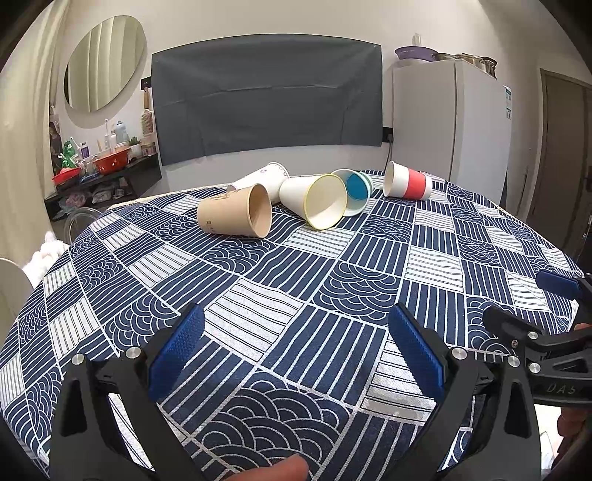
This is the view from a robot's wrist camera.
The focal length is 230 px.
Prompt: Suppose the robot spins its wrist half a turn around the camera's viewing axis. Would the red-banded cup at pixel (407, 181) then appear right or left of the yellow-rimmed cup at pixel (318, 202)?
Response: Left.

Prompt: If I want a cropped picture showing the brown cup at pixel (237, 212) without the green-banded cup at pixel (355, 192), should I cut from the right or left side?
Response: Right.

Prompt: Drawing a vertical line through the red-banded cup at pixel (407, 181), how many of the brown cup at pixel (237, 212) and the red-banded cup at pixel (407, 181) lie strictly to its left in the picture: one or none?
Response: One.

